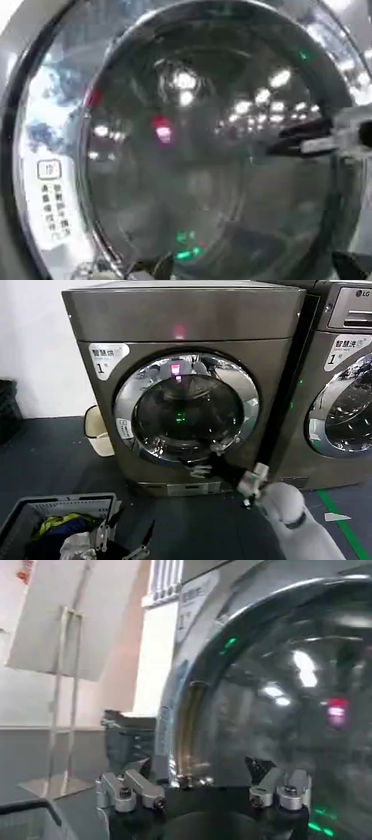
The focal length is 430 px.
Operator: How far is the surface at (140,86) from me, looking through this camera (inches)? Roughly is fine.
Robot: 25
Operator: How far is the surface at (126,249) from me, looking through this camera (inches)? Roughly is fine.
Robot: 23
Operator: How far is the dryer door near (198,142) from me, looking through this camera (inches)? Roughly is fine.
Robot: 26
